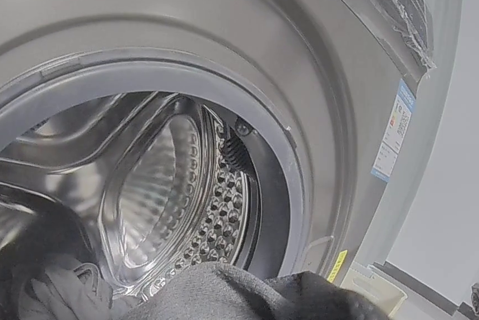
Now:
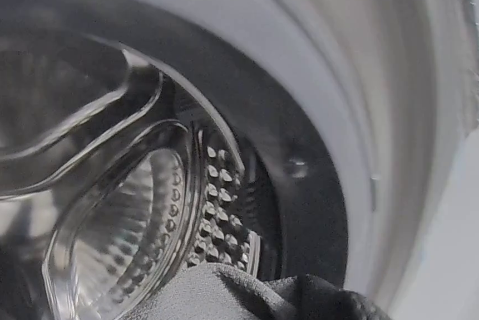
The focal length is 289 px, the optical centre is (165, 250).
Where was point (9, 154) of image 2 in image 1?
[63, 138]
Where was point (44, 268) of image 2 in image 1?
[98, 222]
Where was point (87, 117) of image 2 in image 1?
[116, 102]
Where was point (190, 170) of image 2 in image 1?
[203, 130]
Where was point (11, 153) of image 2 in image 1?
[65, 137]
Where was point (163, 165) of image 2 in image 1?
[181, 128]
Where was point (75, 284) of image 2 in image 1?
[123, 233]
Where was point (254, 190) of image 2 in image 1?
[232, 144]
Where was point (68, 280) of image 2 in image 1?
[117, 231]
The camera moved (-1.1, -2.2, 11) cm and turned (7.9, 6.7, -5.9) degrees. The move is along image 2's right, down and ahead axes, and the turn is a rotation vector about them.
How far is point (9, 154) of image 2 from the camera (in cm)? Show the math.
In image 1: (63, 138)
Lens distortion: too large to triangulate
Depth by eye ≈ 27.3 cm
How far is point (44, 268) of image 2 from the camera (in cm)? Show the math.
In image 1: (98, 222)
Lens distortion: too large to triangulate
Depth by eye ≈ 34.1 cm
